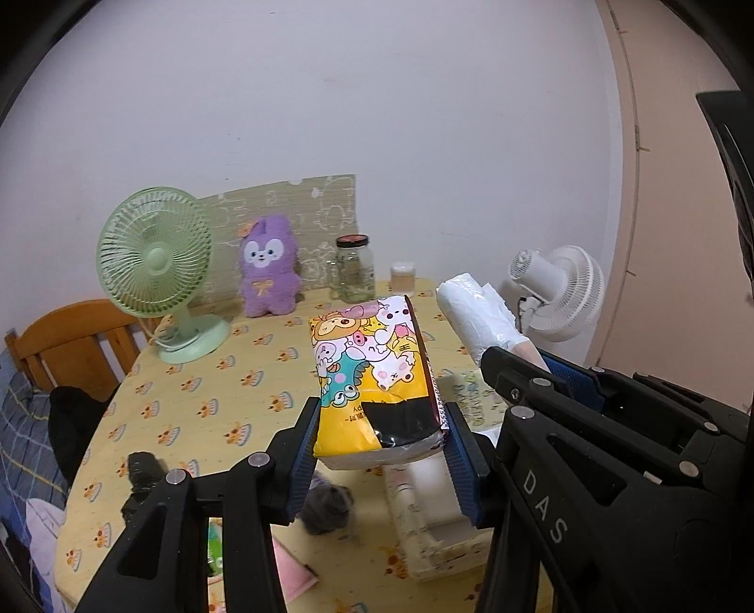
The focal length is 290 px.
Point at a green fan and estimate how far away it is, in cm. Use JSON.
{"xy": [155, 241], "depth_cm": 33.3}
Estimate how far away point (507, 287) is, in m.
0.888
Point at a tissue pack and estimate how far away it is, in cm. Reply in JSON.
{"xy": [381, 413], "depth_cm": 10.1}
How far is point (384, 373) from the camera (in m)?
0.113
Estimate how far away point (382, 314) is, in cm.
13.5
